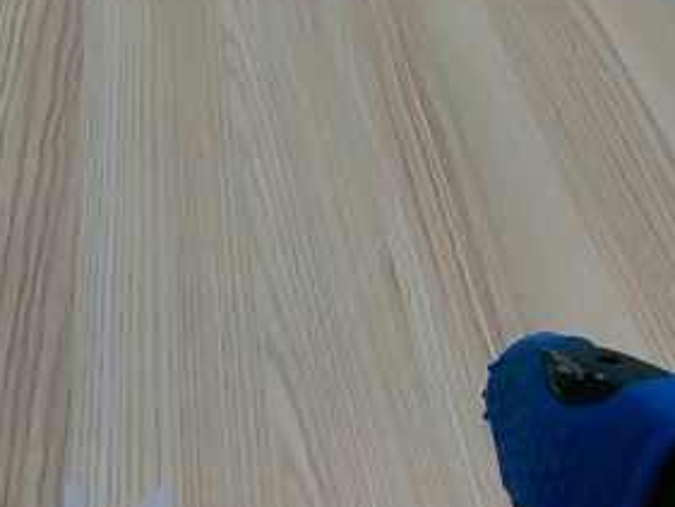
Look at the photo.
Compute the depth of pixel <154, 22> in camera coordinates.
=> roughly 0.520 m
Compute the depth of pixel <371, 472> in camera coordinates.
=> roughly 0.347 m
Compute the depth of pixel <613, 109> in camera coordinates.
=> roughly 0.567 m
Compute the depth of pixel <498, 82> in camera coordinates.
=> roughly 0.558 m
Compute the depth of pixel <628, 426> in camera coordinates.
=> roughly 0.093 m
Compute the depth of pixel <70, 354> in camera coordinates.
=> roughly 0.348 m
